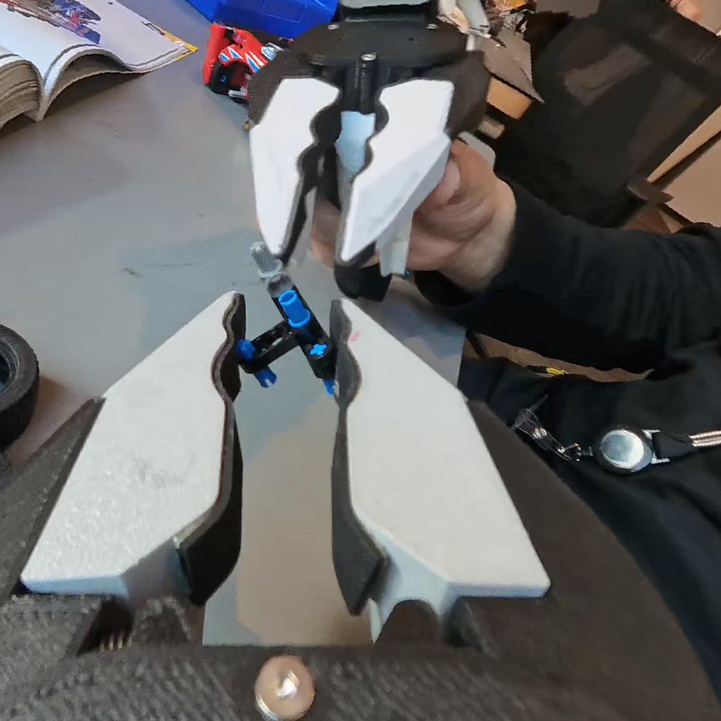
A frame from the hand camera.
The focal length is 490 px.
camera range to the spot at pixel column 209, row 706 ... 5 cm
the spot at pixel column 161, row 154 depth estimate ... 31 cm
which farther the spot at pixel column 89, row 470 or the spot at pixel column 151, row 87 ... the spot at pixel column 151, row 87
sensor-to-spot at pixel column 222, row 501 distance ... 7 cm
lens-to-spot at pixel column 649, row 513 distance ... 30 cm
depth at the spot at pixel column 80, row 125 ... 28 cm
